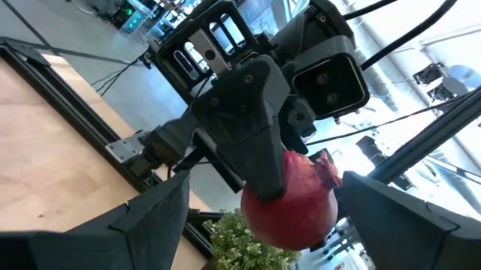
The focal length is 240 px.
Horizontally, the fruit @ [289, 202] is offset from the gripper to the right.
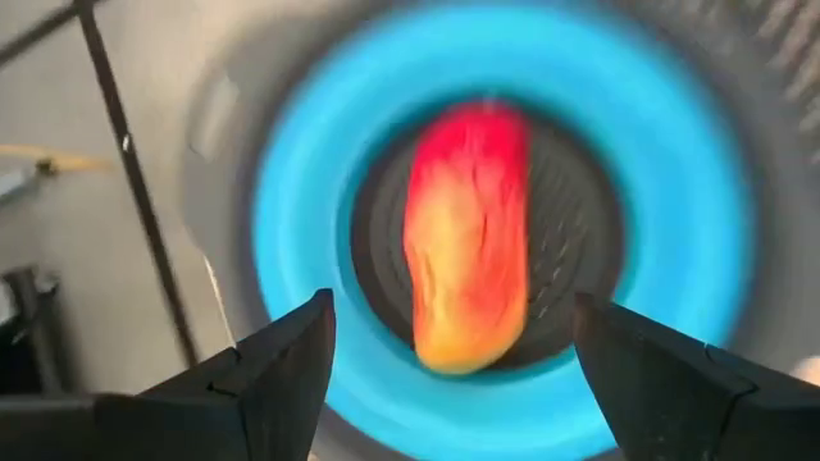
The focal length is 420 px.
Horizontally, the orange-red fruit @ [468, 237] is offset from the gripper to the right.
